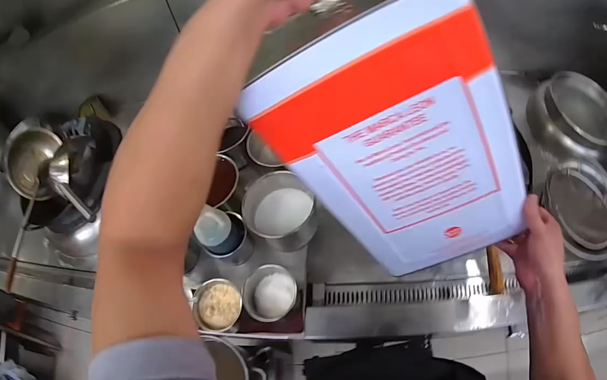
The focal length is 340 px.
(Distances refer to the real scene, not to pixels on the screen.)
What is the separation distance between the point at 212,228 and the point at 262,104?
486 mm

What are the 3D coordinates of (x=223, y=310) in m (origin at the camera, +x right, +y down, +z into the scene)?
(-0.184, 0.270, 0.711)

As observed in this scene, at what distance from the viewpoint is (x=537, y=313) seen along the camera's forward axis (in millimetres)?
328

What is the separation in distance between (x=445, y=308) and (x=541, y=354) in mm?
485

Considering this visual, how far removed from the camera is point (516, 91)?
107.1cm

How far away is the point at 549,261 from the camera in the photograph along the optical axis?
32.6cm

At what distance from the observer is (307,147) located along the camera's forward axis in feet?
1.024

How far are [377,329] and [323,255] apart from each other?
0.952ft

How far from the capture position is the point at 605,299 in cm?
60.9

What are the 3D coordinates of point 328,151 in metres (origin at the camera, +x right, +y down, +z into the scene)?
(0.023, -0.037, 0.313)

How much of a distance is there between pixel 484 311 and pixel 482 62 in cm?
79.8

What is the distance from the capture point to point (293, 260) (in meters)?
0.945

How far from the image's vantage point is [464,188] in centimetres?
33.6

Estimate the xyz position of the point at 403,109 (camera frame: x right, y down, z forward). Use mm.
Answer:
(84, -70, 271)

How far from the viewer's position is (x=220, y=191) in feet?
2.618

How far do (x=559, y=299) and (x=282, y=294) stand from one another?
1.850 ft

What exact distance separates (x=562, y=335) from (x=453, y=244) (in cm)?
19.8

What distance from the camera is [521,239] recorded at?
401 millimetres
